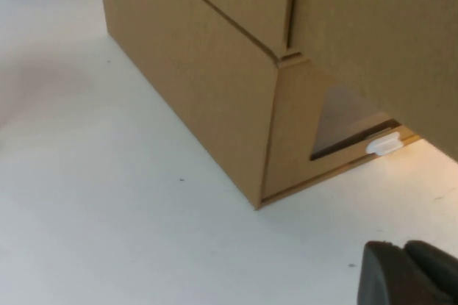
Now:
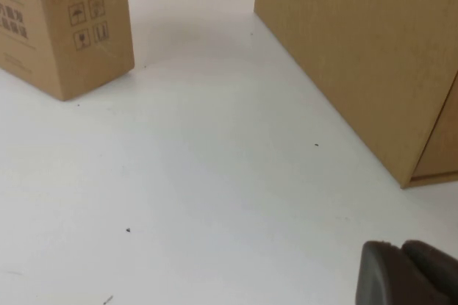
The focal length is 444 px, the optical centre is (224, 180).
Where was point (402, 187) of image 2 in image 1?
[256, 209]
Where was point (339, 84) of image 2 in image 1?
[193, 117]
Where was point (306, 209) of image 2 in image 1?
[179, 250]
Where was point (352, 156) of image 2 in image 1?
[214, 184]
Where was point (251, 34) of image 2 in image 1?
[108, 61]
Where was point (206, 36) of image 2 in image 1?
[63, 72]
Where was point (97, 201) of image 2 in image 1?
out of view
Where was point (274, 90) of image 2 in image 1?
[138, 125]
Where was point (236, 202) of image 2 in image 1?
[116, 258]
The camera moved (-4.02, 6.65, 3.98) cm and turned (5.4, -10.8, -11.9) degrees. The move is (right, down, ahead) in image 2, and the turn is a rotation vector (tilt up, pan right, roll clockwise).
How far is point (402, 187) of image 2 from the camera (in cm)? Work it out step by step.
Same point in image 1: (256, 209)
Lens distortion: small
With the camera's turn undone = (256, 209) rotated by (-5.4, 10.8, 11.9) degrees = (331, 268)
Shift in y = 268 - 187 = 81 px
Pixels from centre = 268 - 180 = 88 px
Depth = (focal length · move down - pixels from centre · move ahead) / shift = (444 · 6.65 - 88 · 3.98) / 81 = (2952.6 - 350.24) / 81 = 2602.36 / 81 = 32.1 cm
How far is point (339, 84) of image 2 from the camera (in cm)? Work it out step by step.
Same point in image 1: (193, 117)
Lens distortion: small
With the camera's turn undone = (193, 117) rotated by (-5.4, 10.8, 11.9) degrees = (286, 162)
Shift in y = 162 - 84 = 78 px
Pixels from centre = 162 - 180 = -18 px
Depth = (focal length · move down - pixels from centre · move ahead) / shift = (444 · 6.65 - (-18) · 3.98) / 78 = (2952.6 - (-71.64)) / 78 = 3024.24 / 78 = 38.8 cm
